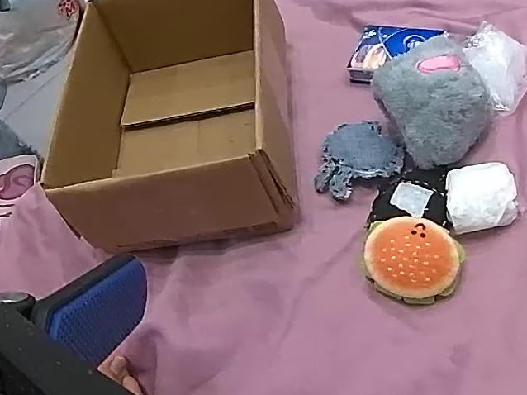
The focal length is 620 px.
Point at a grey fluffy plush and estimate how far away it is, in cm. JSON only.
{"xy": [441, 113], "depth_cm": 39.1}
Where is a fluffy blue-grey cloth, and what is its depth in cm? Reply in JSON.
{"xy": [358, 150], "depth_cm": 45.3}
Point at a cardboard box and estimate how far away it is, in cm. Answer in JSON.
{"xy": [170, 143], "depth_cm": 50.7}
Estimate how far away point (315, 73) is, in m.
0.538
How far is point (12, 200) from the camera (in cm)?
104.1
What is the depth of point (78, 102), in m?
0.451
